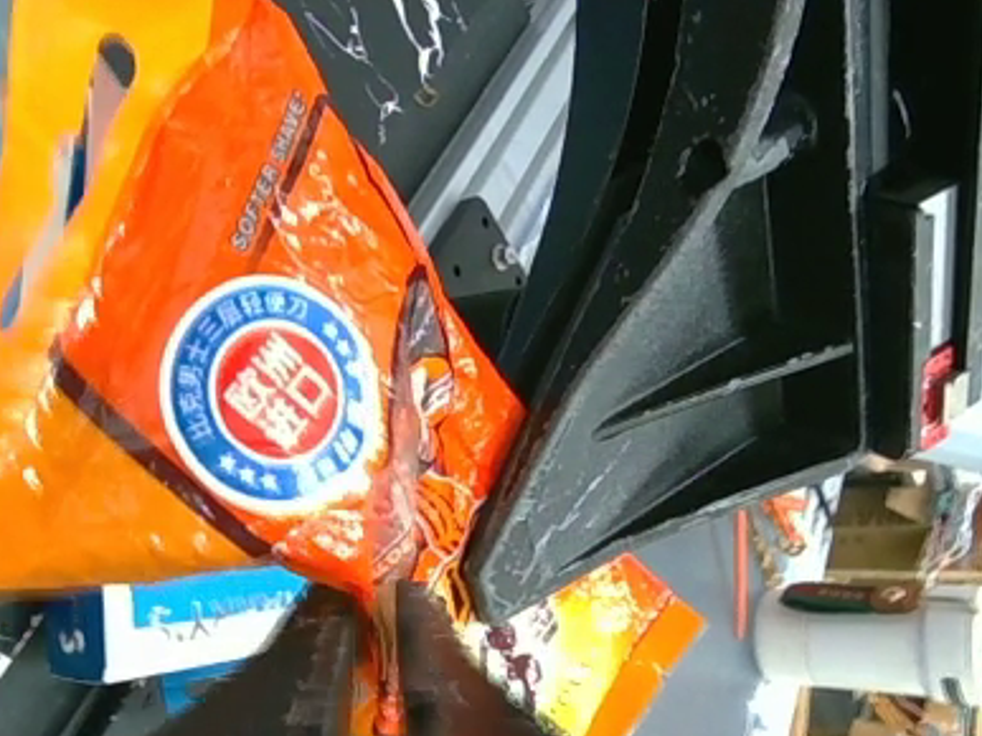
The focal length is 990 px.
the orange bag at (x=216, y=369) side relative to gripper (left/right): left
